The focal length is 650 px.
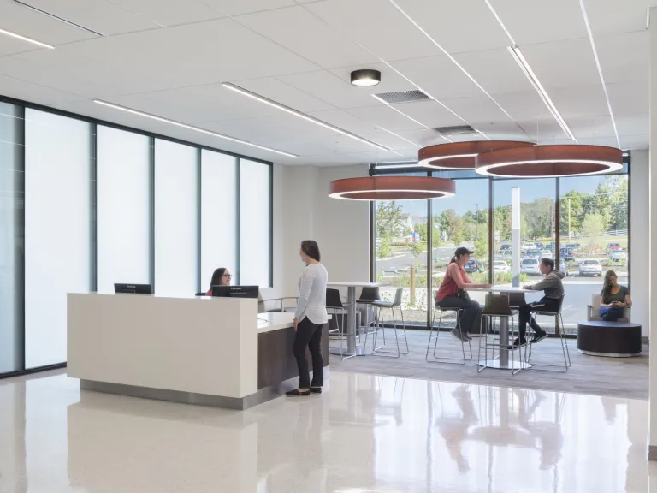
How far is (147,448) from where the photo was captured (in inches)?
192

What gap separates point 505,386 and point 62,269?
222 inches

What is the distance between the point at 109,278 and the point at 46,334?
45.8 inches

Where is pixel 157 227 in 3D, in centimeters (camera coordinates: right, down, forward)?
(-260, -29, 985)

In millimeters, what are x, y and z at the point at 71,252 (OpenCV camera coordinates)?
(-3323, 83, 8367)

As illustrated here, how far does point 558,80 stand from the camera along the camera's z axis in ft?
22.4

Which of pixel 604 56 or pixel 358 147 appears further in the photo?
pixel 358 147

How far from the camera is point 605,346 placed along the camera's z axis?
31.8 ft

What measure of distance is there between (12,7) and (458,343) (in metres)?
8.30

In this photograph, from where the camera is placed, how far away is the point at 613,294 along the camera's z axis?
1050 centimetres

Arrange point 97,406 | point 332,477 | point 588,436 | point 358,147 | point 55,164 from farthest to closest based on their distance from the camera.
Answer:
point 358,147, point 55,164, point 97,406, point 588,436, point 332,477

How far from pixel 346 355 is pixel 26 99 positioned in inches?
213

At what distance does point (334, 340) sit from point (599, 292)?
4.77 m

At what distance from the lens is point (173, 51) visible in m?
5.96

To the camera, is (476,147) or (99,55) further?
(476,147)

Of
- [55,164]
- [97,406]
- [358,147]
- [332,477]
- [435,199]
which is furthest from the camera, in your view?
[435,199]

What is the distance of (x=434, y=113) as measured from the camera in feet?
27.5

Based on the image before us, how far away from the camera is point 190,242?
10602mm

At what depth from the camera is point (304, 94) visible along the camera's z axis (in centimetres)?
752

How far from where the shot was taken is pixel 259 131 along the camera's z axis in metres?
9.77

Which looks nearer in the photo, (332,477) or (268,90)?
(332,477)

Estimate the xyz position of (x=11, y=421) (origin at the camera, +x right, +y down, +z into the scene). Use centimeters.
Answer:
(-276, 152, 564)

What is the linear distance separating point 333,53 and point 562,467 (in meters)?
3.97
